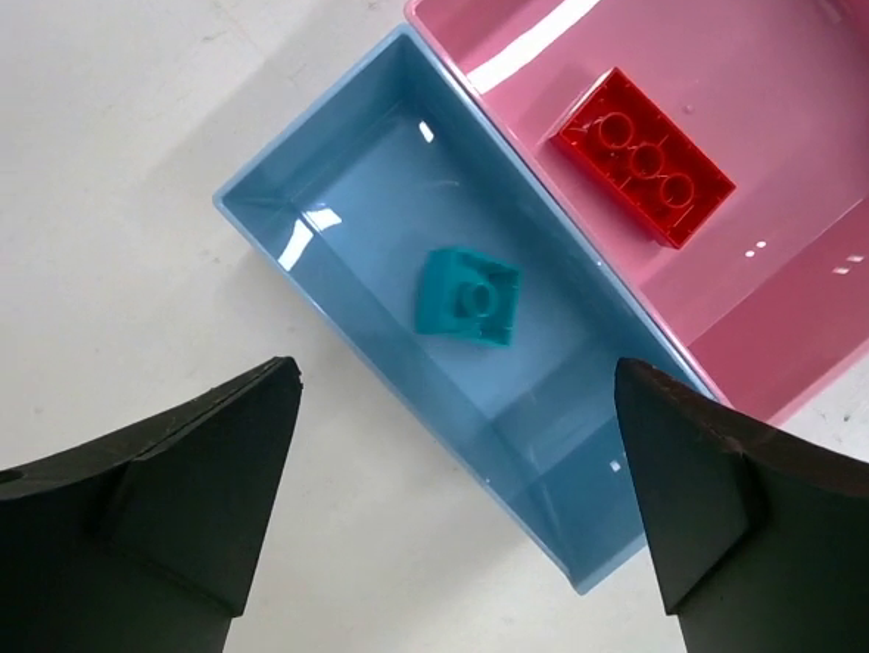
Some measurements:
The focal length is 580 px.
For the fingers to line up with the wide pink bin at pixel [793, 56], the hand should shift 13.4 cm to the right.
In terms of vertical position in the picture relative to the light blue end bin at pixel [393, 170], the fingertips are further down.
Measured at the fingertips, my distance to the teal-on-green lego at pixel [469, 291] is 7.1 cm.
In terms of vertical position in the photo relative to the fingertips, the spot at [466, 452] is further down.
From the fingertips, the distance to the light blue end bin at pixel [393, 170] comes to 10.9 cm.
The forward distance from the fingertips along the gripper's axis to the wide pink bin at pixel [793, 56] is 14.0 cm.
